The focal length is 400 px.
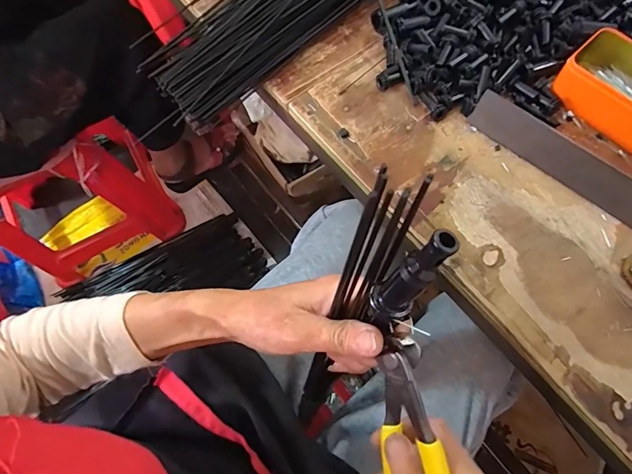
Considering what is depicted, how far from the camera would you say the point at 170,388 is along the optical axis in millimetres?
432

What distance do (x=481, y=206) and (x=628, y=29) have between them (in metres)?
0.250

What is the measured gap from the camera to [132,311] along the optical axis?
12.65 inches

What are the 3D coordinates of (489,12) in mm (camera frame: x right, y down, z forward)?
(203, -261, 451)

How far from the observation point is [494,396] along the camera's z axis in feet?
1.354

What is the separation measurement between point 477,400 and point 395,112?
12.87 inches

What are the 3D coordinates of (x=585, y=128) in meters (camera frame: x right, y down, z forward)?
(0.297, -0.119, 0.416)

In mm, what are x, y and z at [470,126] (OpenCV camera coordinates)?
(172, -122, 429)

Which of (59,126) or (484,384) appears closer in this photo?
(484,384)

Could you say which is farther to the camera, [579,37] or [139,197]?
[139,197]

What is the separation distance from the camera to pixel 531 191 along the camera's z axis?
1.300 ft

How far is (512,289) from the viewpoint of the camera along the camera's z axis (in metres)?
0.361

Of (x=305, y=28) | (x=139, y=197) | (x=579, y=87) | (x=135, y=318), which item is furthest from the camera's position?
(x=139, y=197)

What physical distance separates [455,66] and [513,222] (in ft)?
0.611

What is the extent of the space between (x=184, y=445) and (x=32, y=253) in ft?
2.709

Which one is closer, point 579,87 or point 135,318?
point 135,318

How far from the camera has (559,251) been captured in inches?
14.59

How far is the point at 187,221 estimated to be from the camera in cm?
122.2

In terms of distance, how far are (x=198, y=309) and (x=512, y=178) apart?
1.092 feet

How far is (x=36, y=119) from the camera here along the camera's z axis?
714mm

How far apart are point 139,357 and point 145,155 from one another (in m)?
1.068

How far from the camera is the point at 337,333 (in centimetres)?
24.1

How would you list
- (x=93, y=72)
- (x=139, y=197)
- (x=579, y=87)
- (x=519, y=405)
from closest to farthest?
(x=579, y=87), (x=93, y=72), (x=519, y=405), (x=139, y=197)
